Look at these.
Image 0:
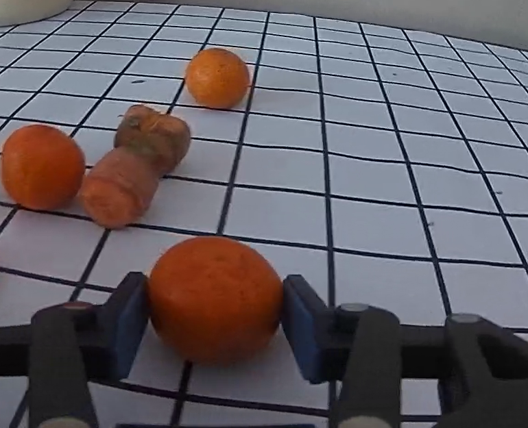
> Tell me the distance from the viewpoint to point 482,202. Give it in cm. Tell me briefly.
Roughly 26.1 centimeters from the viewpoint.
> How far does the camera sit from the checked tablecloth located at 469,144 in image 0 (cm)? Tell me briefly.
31.3 centimeters.
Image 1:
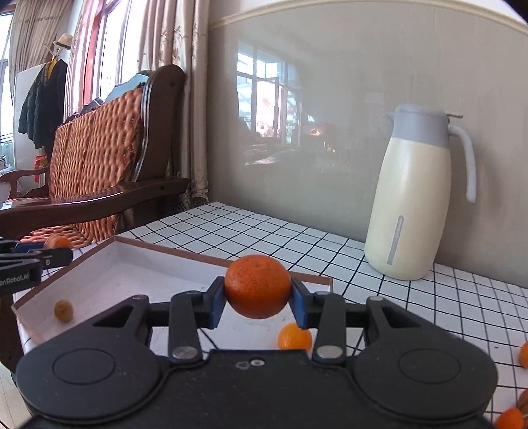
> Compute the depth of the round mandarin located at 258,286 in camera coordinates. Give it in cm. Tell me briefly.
Looks like 12.1 centimeters.
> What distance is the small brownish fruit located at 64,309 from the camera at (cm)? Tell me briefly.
I'd estimate 21.9 centimeters.
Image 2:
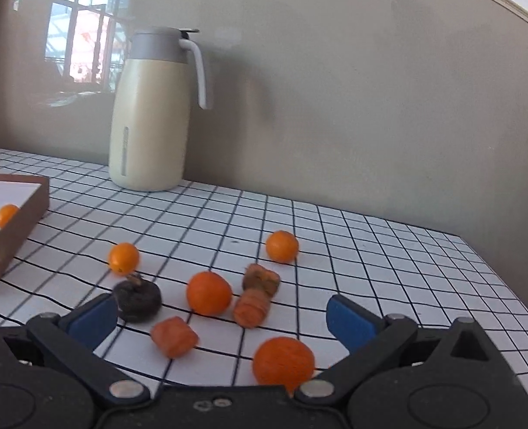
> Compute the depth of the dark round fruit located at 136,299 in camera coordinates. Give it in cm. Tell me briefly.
I'd estimate 23.8 centimeters.
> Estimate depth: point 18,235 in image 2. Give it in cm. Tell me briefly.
Somewhere near 27.8 centimeters.
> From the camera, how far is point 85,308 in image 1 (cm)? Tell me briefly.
The depth is 25.2 centimeters.
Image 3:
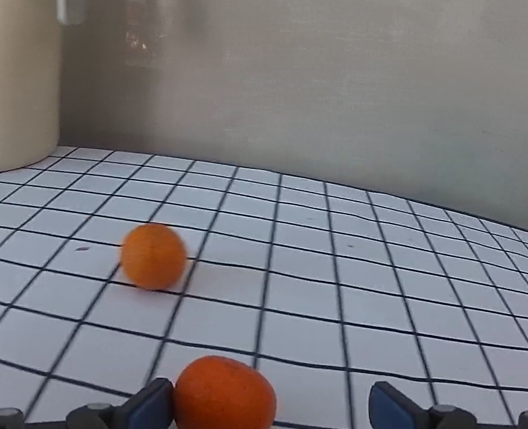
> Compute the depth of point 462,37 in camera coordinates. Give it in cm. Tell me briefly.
Maybe 42.7 centimeters.
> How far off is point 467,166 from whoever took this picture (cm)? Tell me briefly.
That's 48.2 centimeters.
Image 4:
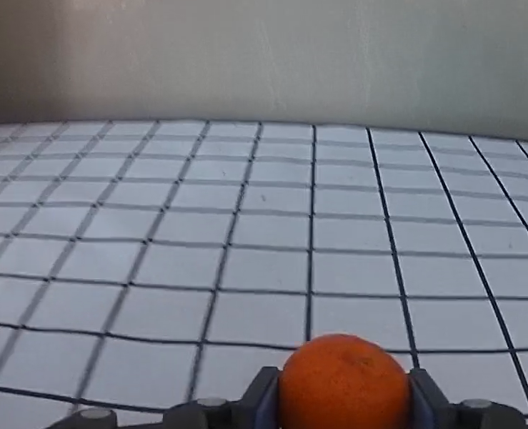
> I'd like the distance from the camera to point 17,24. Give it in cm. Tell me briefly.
Around 49.6 centimeters.
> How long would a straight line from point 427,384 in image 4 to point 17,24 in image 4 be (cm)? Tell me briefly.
54.0 centimeters or so.
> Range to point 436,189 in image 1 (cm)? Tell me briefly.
Roughly 29.4 centimeters from the viewpoint.
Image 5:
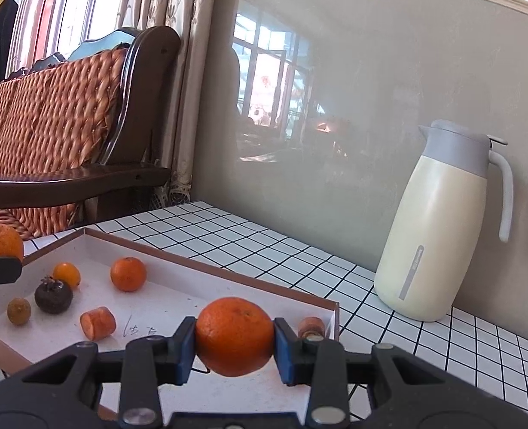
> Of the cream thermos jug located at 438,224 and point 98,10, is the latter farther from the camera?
yes
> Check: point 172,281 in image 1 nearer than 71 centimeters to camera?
yes
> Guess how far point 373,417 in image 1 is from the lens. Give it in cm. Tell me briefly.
The depth is 3.4 centimeters.
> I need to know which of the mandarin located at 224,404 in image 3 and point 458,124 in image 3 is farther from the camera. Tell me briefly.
Point 458,124 in image 3.
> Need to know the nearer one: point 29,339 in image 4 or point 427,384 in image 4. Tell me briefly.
Going with point 427,384 in image 4.
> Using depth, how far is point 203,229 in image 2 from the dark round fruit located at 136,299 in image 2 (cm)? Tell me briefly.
~20.1 centimeters
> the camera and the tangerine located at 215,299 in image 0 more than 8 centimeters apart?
yes
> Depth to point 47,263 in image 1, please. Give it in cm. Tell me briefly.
Roughly 15.7 centimeters.
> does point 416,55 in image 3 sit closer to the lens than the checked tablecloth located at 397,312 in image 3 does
no
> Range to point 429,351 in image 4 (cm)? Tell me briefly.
Maybe 22.1 centimeters.
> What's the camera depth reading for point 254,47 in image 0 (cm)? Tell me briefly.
Point 254,47 in image 0 sits about 41.8 centimeters away.
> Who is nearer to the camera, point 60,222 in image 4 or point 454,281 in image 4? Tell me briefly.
Pretty sure it's point 454,281 in image 4.
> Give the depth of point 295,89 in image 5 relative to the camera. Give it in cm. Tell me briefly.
Its depth is about 61.8 centimeters.
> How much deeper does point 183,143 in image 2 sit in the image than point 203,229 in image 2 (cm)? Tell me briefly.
Point 183,143 in image 2 is 10.0 centimeters farther back.
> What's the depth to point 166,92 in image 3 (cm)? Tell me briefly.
Estimated at 48.4 centimeters.
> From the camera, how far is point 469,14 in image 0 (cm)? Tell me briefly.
About 52.3 centimeters from the camera.
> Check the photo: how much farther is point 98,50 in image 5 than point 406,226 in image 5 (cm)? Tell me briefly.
Estimated 33.1 centimeters.
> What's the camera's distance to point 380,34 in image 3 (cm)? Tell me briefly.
It's 43.9 centimeters away.
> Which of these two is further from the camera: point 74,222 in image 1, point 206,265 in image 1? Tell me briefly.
point 74,222 in image 1
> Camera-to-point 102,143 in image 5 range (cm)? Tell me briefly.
The depth is 63.9 centimeters.
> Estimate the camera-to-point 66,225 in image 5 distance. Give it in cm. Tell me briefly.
About 64.4 centimeters from the camera.
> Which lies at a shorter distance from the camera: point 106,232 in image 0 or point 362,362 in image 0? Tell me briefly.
Point 362,362 in image 0 is the nearer one.
